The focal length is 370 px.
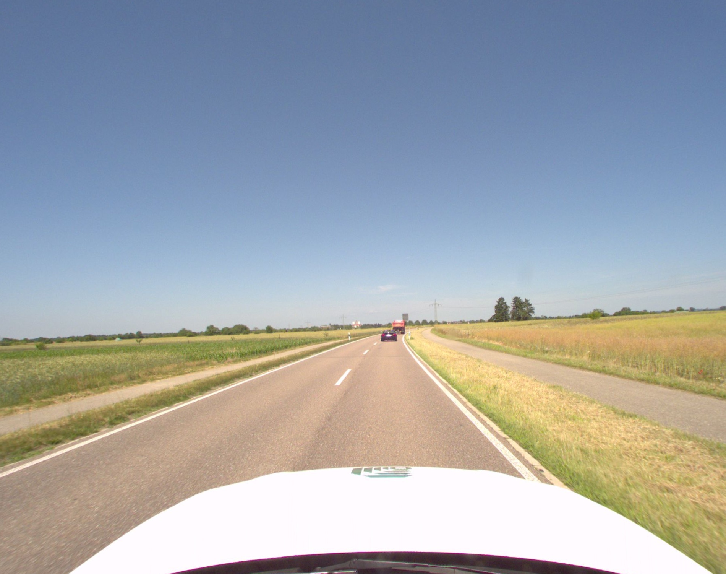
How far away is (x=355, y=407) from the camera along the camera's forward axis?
278 inches

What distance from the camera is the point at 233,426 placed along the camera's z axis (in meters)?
5.81

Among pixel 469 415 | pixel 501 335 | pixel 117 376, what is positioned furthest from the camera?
pixel 501 335

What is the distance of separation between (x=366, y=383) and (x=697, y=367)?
1020cm

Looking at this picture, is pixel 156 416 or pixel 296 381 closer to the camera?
pixel 156 416

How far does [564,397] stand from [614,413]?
57.4 inches

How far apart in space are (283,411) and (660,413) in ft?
24.1

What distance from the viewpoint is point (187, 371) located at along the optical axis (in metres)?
19.8

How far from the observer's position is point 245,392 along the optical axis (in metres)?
9.10

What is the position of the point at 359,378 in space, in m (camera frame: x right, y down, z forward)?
(-0.08, 2.75, 11.04)

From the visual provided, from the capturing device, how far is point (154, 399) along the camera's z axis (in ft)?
26.7

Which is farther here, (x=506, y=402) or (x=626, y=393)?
(x=626, y=393)

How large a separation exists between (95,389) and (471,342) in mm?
29785

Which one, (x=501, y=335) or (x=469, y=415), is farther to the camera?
(x=501, y=335)

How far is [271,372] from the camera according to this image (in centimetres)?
1306

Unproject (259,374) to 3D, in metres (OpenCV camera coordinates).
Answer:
(-3.54, 2.99, 12.65)

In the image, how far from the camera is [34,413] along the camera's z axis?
10406 mm

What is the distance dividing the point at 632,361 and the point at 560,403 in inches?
353

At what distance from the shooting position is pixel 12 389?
39.3 ft

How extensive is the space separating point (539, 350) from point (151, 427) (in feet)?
69.0

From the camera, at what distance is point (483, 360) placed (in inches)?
688

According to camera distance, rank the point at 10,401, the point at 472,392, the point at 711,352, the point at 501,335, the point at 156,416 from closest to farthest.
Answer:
1. the point at 156,416
2. the point at 472,392
3. the point at 711,352
4. the point at 10,401
5. the point at 501,335

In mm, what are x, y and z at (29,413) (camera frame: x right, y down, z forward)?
(-9264, 3496, 10357)
